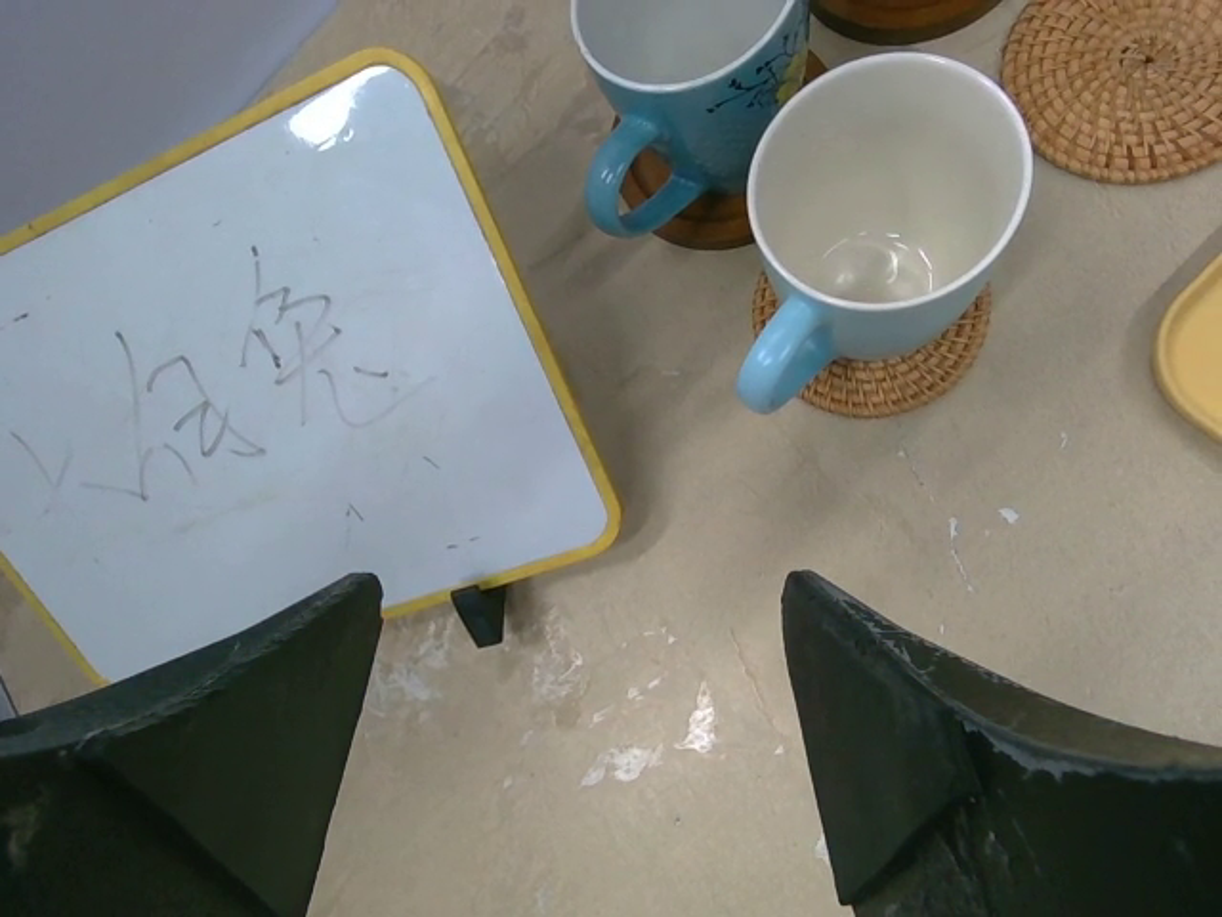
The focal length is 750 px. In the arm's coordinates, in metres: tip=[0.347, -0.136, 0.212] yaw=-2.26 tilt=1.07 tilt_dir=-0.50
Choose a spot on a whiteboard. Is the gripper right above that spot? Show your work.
Whiteboard: pixel (281, 383)
Where the gripper would land: (740, 605)
Gap right in the image ≈ -0.172 m
Gap up in the image ≈ 0.090 m
Image right, in the arm's axes = (cos(yaw), sin(yaw)) = (cos(-2.26), sin(-2.26)) = (-0.636, -0.772)
Image up, in the arm's axes = (-sin(yaw), cos(yaw)) = (0.772, -0.636)
Move = gap right × image right + gap up × image up = -0.172 × (-0.636, -0.772) + 0.090 × (0.772, -0.636) = (0.179, 0.076) m
Target = tip + move = (0.347, -0.136) + (0.179, 0.076) = (0.526, -0.060) m
Length of the move = √(0.179² + 0.076²) = 0.194 m
Lined up (within 0.02 m)? 0.194 ≥ 0.02, so no
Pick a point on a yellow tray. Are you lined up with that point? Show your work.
Yellow tray: pixel (1190, 333)
Where the gripper would land: (740, 605)
Gap right in the image ≈ 0.182 m
Gap up in the image ≈ 0.103 m
Image right, in the arm's axes = (cos(yaw), sin(yaw)) = (cos(-2.26), sin(-2.26)) = (-0.636, -0.772)
Image up, in the arm's axes = (-sin(yaw), cos(yaw)) = (0.772, -0.636)
Move = gap right × image right + gap up × image up = 0.182 × (-0.636, -0.772) + 0.103 × (0.772, -0.636) = (-0.036, -0.206) m
Target = tip + move = (0.347, -0.136) + (-0.036, -0.206) = (0.311, -0.342) m
Length of the move = √((-0.036)² + (-0.206)²) = 0.209 m
Lined up (within 0.02 m)? 0.209 ≥ 0.02, so no
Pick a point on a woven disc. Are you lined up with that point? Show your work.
Woven disc: pixel (1114, 81)
Where the gripper would land: (740, 605)
Gap right in the image ≈ 0.168 m
Gap up in the image ≈ 0.213 m
Image right, in the arm's axes = (cos(yaw), sin(yaw)) = (cos(-2.26), sin(-2.26)) = (-0.636, -0.772)
Image up, in the arm's axes = (-sin(yaw), cos(yaw)) = (0.772, -0.636)
Move = gap right × image right + gap up × image up = 0.168 × (-0.636, -0.772) + 0.213 × (0.772, -0.636) = (0.058, -0.265) m
Target = tip + move = (0.347, -0.136) + (0.058, -0.265) = (0.405, -0.401) m
Length of the move = √(0.058² + (-0.265)²) = 0.271 m
Lined up (within 0.02 m)? 0.271 ≥ 0.02, so no
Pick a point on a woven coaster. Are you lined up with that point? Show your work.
Woven coaster: pixel (902, 383)
Where the gripper would land: (740, 605)
Gap right in the image ≈ 0.074 m
Gap up in the image ≈ 0.092 m
Image right, in the arm's axes = (cos(yaw), sin(yaw)) = (cos(-2.26), sin(-2.26)) = (-0.636, -0.772)
Image up, in the arm's axes = (-sin(yaw), cos(yaw)) = (0.772, -0.636)
Move = gap right × image right + gap up × image up = 0.074 × (-0.636, -0.772) + 0.092 × (0.772, -0.636) = (0.024, -0.116) m
Target = tip + move = (0.347, -0.136) + (0.024, -0.116) = (0.371, -0.252) m
Length of the move = √(0.024² + (-0.116)²) = 0.118 m
Lined up (within 0.02 m)? 0.118 ≥ 0.02, so no
